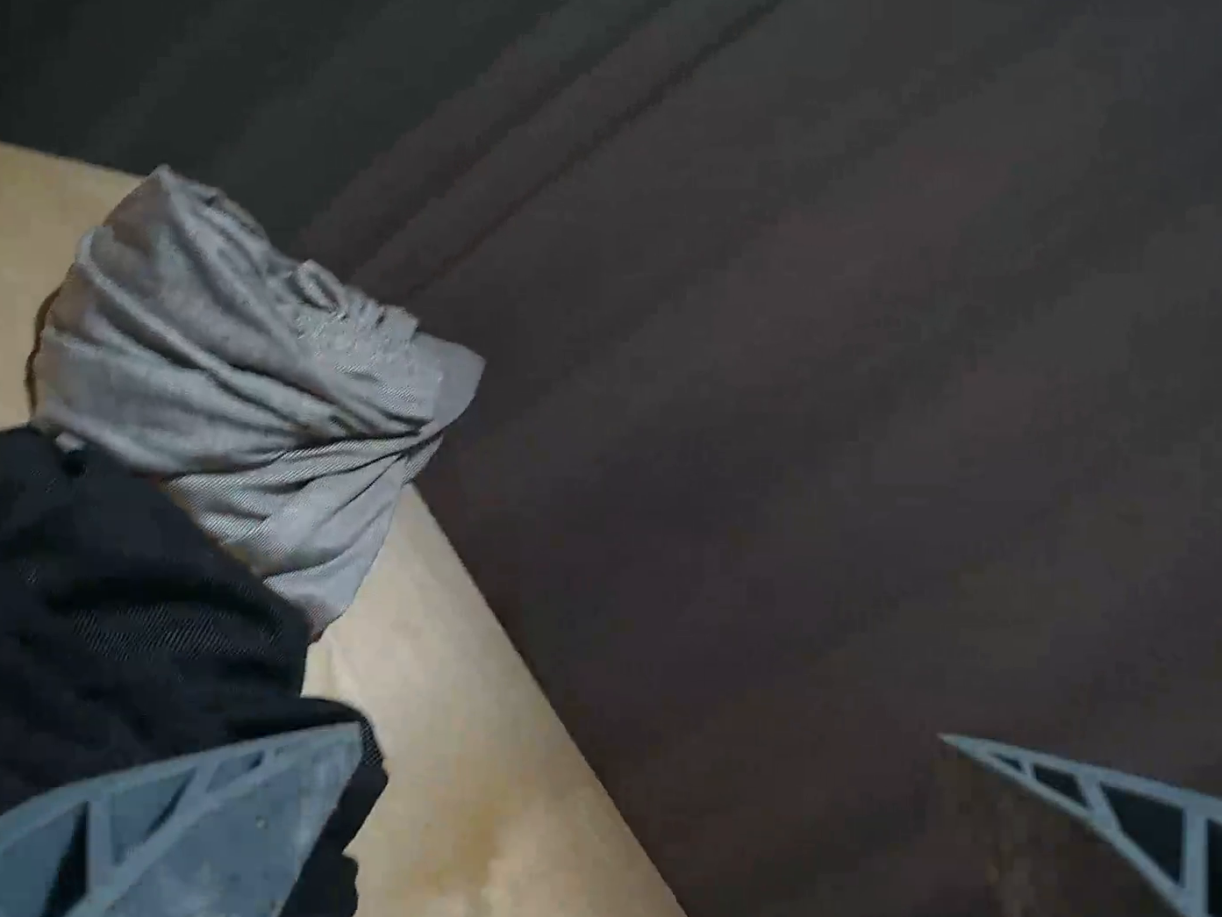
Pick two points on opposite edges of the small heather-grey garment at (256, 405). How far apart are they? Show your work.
Actual span ≈ 18.7 cm
Edges: (64, 284), (397, 495)
Apparent span = √((397 − 64)² + (495 − 284)²) = 394 px
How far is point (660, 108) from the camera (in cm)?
104.1
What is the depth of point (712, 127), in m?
1.037
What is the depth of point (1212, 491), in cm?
93.6
